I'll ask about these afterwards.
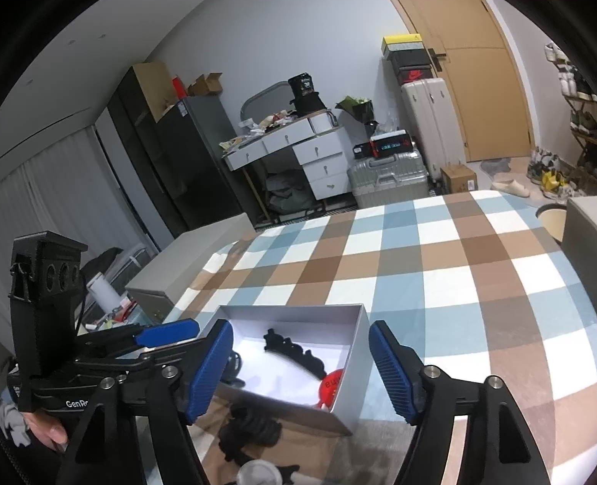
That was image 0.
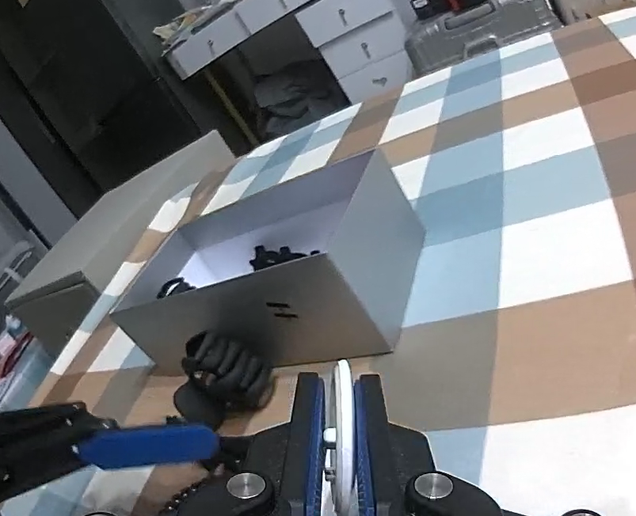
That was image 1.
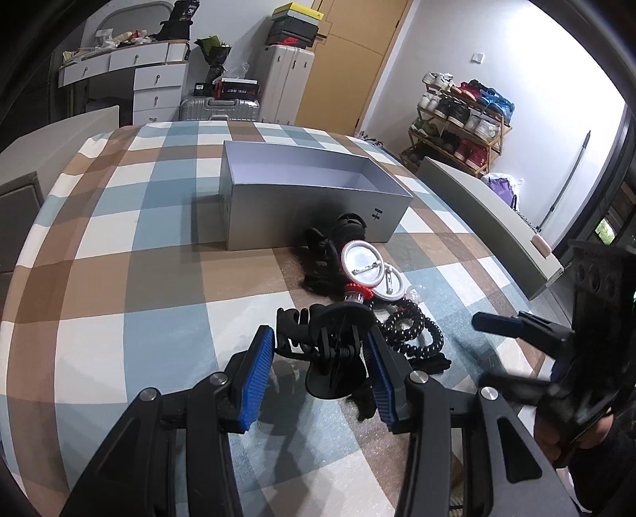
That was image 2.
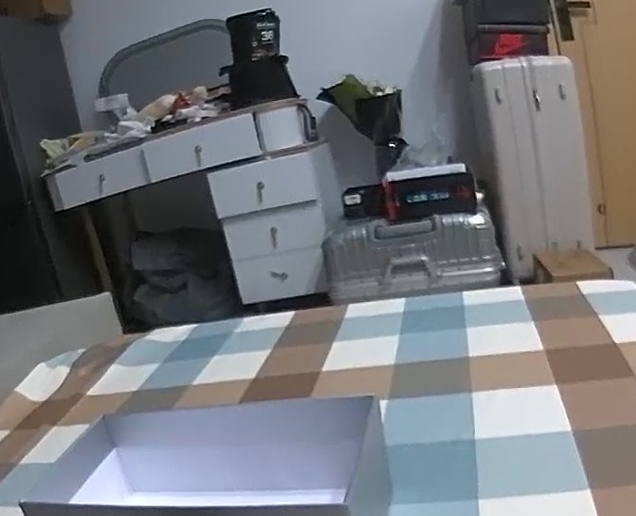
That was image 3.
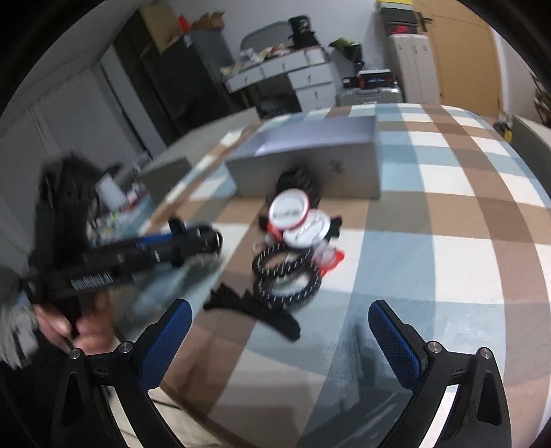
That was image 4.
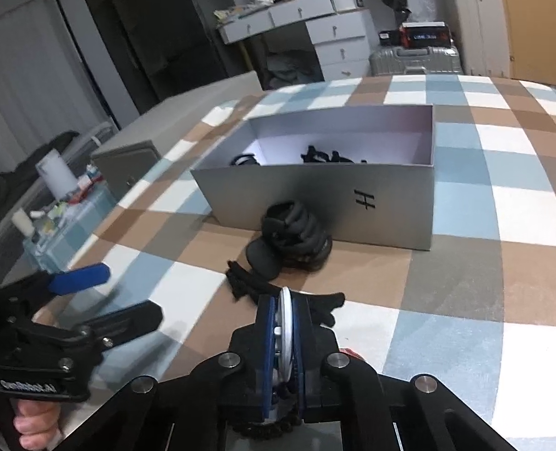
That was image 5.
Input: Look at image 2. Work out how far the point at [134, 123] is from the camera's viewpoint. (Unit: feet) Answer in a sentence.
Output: The picture puts the point at [134, 123] at a depth of 3 feet.
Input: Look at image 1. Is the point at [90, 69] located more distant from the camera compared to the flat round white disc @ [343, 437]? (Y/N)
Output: Y.
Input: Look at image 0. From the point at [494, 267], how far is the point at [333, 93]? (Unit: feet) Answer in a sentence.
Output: As the crow flies, the point at [494, 267] to the point at [333, 93] is 6 feet.
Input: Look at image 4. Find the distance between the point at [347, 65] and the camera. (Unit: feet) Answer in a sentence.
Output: The point at [347, 65] appears at a camera distance of 5 feet.
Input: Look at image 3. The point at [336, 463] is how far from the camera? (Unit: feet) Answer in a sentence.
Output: The point at [336, 463] appears at a camera distance of 1 foot.
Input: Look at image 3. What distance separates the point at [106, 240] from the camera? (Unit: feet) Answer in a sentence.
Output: The point at [106, 240] lies at roughly 7 feet from the camera.
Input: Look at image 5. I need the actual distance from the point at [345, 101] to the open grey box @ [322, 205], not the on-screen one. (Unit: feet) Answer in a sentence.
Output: The direct distance between the point at [345, 101] and the open grey box @ [322, 205] works out to 1 foot.
